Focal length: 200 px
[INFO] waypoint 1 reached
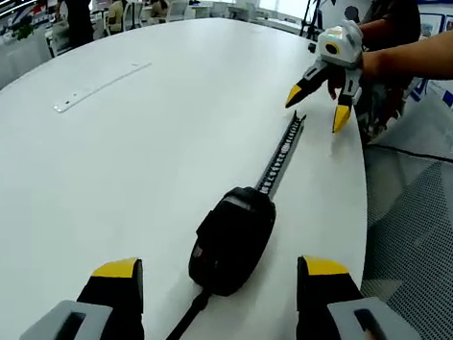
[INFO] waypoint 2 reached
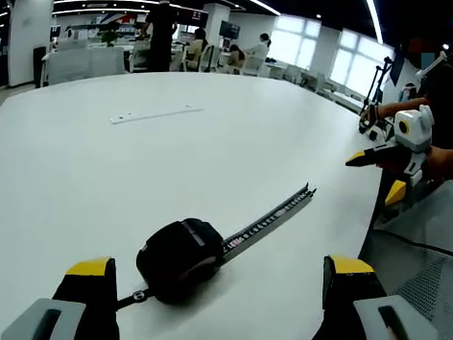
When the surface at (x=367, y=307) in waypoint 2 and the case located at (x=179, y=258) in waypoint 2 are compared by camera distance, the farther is the surface at (x=367, y=307) in waypoint 2.
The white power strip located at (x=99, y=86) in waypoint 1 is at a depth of 38.9 centimeters.
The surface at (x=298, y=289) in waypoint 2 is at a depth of 21.7 centimeters.
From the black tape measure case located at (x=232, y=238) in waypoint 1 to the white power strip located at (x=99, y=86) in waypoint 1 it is 47.5 centimeters.
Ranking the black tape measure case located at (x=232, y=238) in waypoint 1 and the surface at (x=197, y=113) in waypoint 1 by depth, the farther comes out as the surface at (x=197, y=113) in waypoint 1.
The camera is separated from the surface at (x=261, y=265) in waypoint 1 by 18.9 centimeters.
